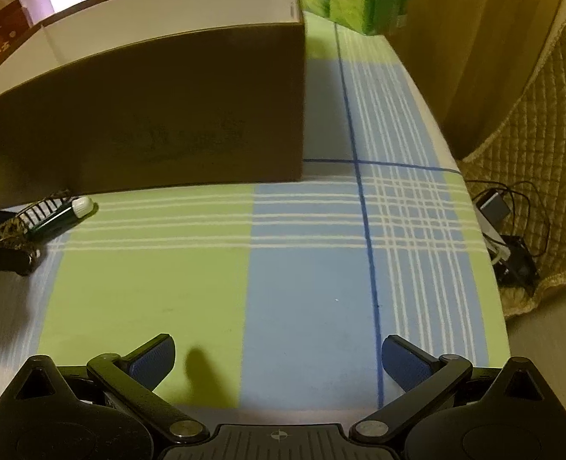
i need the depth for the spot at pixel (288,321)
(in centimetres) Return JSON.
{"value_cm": 17.2}

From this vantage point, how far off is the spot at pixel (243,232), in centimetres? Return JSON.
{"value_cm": 20.5}

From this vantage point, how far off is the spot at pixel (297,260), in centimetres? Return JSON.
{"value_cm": 19.3}

